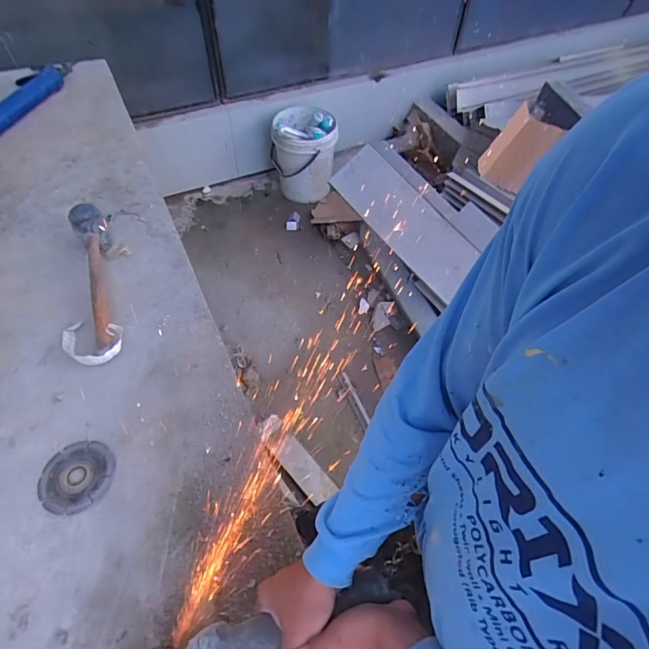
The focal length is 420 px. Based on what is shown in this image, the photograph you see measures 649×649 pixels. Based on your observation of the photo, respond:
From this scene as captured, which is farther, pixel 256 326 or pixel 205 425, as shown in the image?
pixel 256 326

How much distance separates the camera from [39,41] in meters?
1.177

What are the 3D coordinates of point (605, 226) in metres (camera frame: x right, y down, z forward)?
(0.134, -0.047, 0.200)

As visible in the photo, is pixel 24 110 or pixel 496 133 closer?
pixel 24 110

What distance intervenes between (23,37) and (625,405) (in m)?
1.636

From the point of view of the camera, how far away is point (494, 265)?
29.3 cm

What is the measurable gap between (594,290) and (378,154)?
4.816 ft

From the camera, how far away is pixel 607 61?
2.033 meters

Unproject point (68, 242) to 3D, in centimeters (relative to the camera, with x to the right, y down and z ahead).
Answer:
(-52.2, -16.7, 84.3)

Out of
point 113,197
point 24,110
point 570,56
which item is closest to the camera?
point 113,197

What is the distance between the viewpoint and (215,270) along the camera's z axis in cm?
167.3

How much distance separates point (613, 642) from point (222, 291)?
152.4 cm

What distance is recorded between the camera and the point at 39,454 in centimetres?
61.9

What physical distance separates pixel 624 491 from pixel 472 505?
0.407 feet

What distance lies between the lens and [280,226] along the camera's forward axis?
1809 mm

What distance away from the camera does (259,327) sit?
5.200 feet

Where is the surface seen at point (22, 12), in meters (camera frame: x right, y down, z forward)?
(-0.796, -0.821, 1.095)

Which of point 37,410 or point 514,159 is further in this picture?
point 514,159

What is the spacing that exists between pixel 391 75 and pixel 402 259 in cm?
83.0

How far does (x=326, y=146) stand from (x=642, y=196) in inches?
63.93

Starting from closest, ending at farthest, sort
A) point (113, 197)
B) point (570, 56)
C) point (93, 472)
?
point (93, 472)
point (113, 197)
point (570, 56)

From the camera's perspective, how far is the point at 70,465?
0.608 meters

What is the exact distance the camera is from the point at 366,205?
159.5 centimetres
